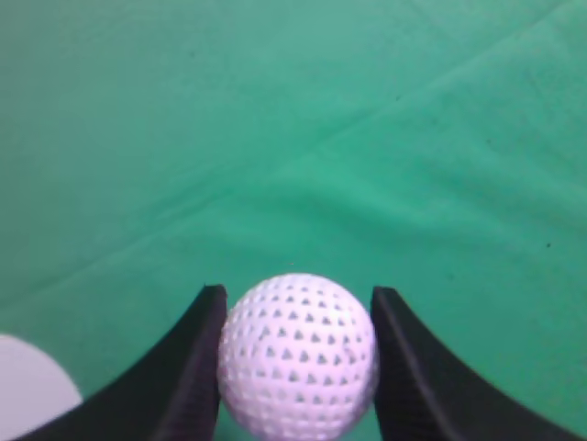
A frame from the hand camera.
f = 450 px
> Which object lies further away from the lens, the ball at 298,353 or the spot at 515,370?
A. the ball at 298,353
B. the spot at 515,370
B
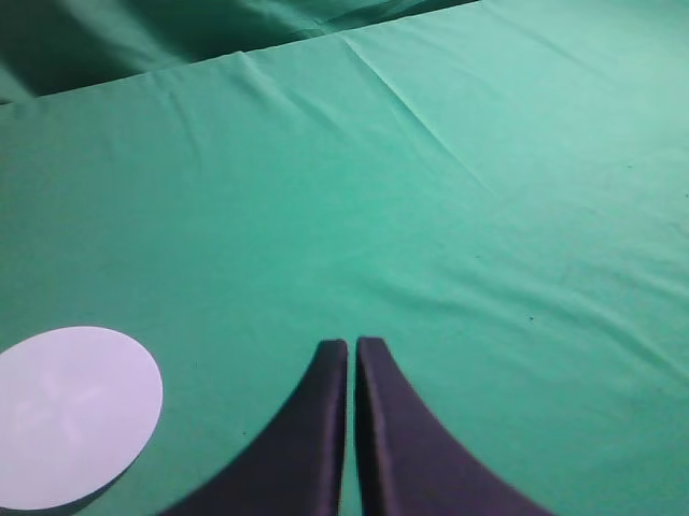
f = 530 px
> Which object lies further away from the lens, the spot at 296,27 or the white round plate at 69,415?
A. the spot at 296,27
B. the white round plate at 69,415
A
